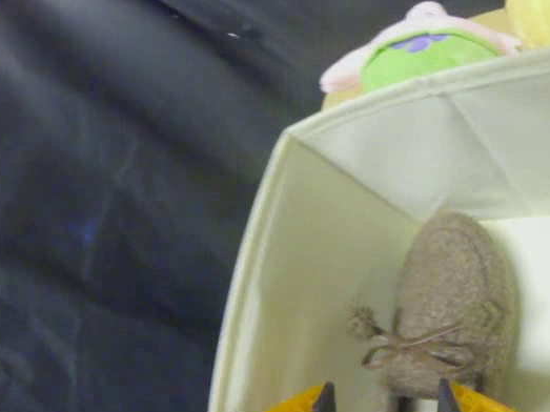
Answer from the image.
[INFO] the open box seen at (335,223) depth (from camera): 20.2 cm
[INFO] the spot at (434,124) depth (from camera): 14.8 cm
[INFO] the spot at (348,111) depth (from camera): 16.6 cm
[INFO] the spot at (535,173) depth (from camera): 15.0 cm
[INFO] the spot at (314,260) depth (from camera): 18.7 cm
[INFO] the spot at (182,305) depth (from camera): 60.0 cm
